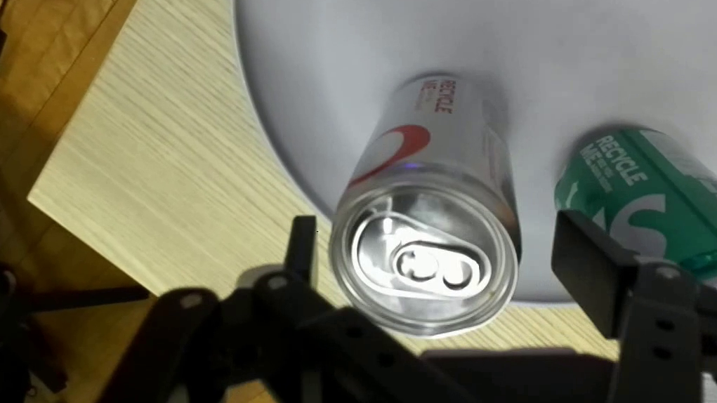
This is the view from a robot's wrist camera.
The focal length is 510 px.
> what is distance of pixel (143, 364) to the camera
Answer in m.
0.090
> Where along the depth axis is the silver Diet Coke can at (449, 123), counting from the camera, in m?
0.169
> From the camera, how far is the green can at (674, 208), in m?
0.164
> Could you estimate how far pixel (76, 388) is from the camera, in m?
1.559
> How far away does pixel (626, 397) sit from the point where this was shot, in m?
0.076
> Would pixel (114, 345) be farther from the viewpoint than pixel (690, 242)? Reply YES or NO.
YES
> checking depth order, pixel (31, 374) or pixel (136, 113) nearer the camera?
pixel (136, 113)
